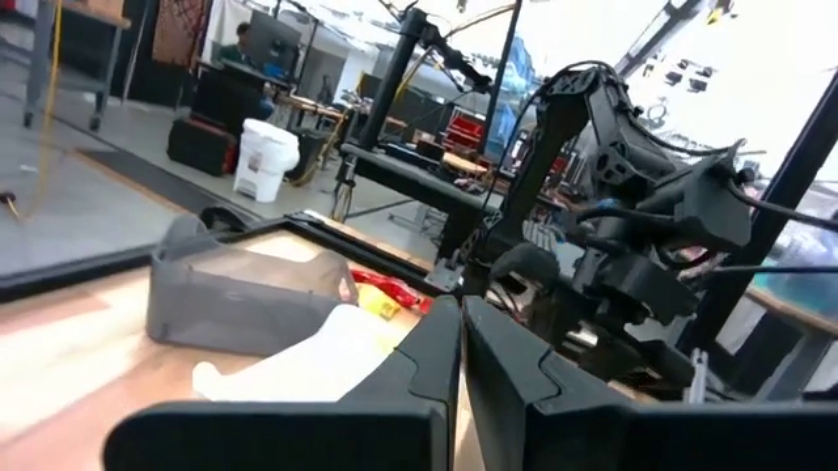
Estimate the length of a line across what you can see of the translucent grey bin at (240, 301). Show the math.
Real span ≈ 16.6 cm
Opposite edges: (150, 275), (338, 303)
Span in pixels = √((338 - 150)² + (303 - 275)²) = 190 px
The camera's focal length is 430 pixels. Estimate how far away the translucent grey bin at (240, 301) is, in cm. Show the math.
Distance from the camera = focal length × real span / span in pixels = 430 × 16.6 / 190 = 37.6 cm
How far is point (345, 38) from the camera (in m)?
4.838
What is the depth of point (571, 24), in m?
4.187
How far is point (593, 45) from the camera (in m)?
4.181
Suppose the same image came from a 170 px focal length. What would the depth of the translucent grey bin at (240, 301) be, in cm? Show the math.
Distance from the camera = focal length × real span / span in pixels = 170 × 16.6 / 190 = 14.9 cm
